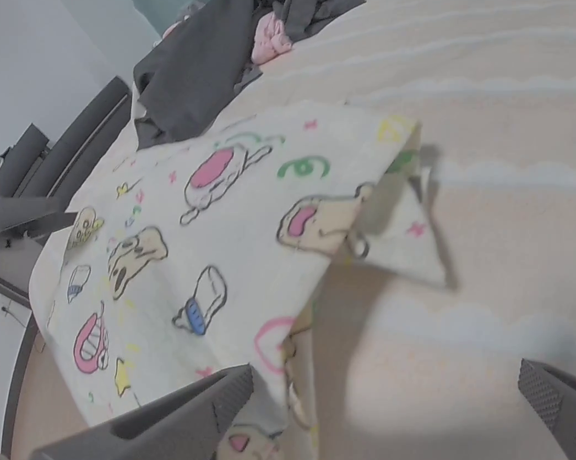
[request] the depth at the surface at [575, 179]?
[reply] 8 cm
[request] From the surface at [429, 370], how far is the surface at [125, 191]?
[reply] 25 cm
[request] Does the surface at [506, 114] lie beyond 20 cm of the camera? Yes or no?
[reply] no
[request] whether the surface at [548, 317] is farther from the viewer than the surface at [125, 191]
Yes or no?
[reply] no
